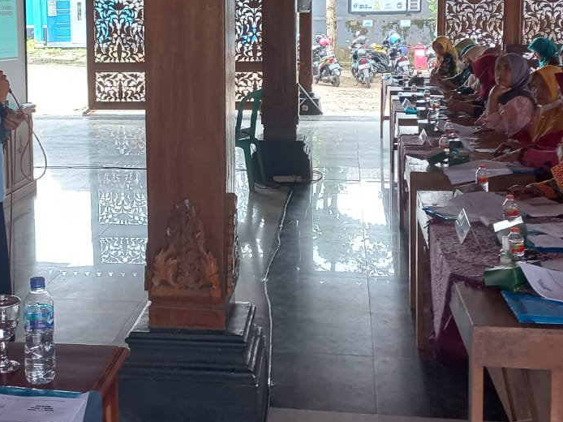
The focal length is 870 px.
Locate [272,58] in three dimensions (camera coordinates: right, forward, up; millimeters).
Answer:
(-70, 7106, 1257)

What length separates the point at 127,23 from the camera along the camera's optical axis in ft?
37.7

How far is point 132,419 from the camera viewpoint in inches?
123

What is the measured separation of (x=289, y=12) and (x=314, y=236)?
7.31 ft

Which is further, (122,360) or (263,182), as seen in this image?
(263,182)

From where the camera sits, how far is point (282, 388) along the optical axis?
141 inches

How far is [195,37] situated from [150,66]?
21 centimetres

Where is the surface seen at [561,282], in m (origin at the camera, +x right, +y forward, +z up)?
(0.75, 2.49, -0.18)

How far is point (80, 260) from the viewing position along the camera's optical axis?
518 cm

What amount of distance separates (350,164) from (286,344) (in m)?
4.50

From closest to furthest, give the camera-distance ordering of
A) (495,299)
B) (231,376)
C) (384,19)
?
(495,299) → (231,376) → (384,19)

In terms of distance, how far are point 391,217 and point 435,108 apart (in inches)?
40.0

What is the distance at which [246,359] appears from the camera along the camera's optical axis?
315 cm

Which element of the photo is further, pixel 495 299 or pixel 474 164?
pixel 474 164

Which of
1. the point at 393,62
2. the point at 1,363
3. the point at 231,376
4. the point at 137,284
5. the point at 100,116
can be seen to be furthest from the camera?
the point at 393,62

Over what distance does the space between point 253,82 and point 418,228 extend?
27.2ft

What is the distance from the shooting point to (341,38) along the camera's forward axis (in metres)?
19.5

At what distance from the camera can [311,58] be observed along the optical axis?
11.9 metres

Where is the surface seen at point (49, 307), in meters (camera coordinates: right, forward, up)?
(-0.51, 1.89, -0.21)

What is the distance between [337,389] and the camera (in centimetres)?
357

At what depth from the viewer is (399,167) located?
19.2ft

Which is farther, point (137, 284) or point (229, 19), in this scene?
point (137, 284)

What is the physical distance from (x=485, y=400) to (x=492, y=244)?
0.90 metres
